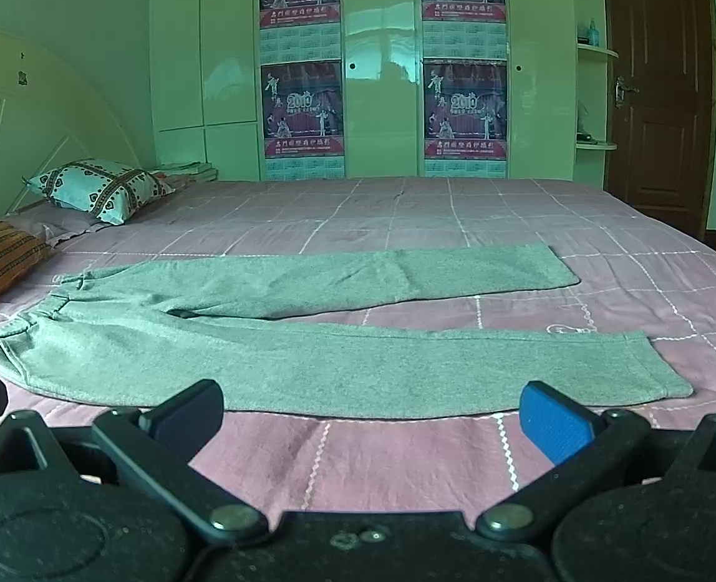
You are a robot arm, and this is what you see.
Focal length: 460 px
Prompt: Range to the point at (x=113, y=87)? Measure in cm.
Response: Estimated at 171.6cm.

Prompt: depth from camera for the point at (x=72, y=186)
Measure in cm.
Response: Roughly 112.1cm from the viewpoint.

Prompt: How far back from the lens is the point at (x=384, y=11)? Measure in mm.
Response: Looks like 1830mm.

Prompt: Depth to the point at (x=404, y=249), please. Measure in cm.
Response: About 82.9cm.

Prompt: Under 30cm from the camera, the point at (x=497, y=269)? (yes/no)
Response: no

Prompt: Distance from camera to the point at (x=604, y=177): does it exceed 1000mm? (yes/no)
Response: yes

